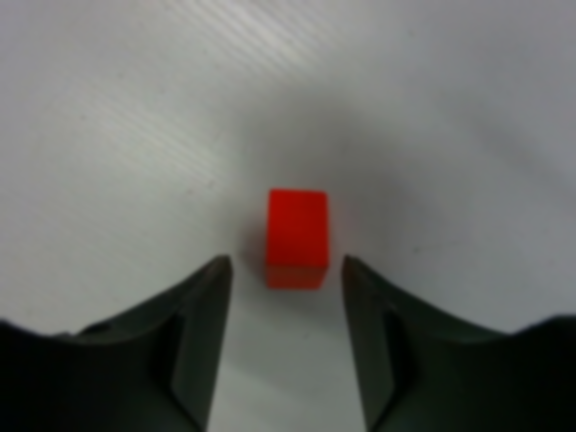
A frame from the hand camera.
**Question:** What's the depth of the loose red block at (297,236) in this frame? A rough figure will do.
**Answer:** 14 centimetres

